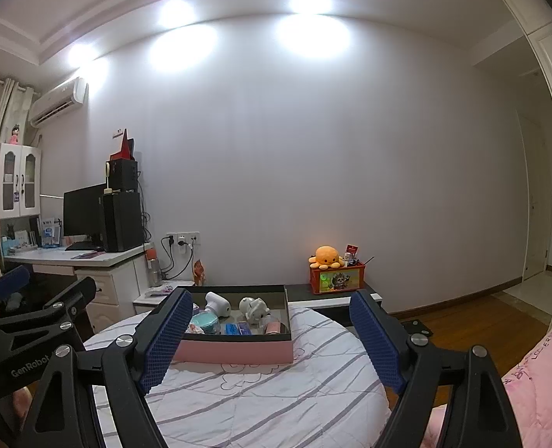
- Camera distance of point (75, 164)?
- 4.9 feet
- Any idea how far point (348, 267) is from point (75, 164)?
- 7.7 feet
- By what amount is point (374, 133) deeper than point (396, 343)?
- 4.8 feet
